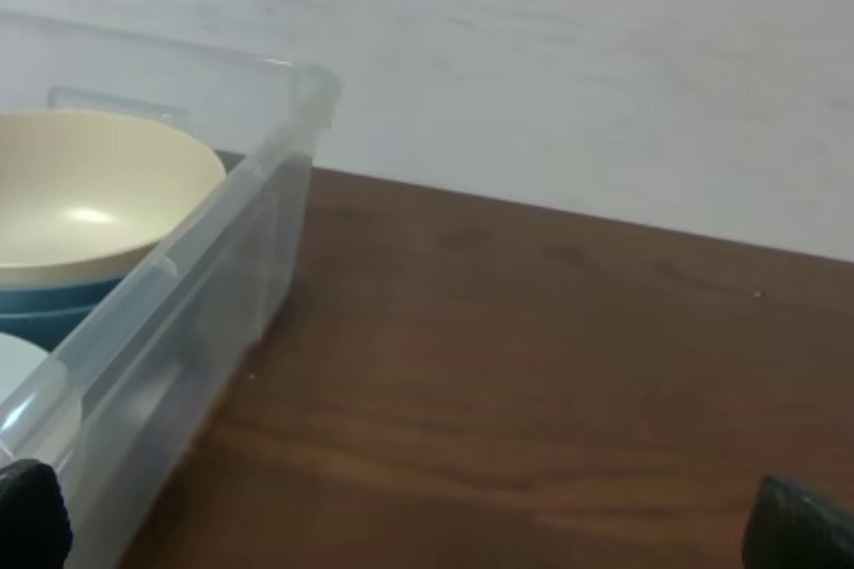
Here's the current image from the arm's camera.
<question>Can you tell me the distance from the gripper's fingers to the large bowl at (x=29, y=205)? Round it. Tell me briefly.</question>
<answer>About 37 cm straight-line.</answer>
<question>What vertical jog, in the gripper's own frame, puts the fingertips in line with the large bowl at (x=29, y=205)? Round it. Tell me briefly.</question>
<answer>The gripper should go 6 cm down.</answer>
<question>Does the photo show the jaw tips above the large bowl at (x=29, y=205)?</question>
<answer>No.</answer>
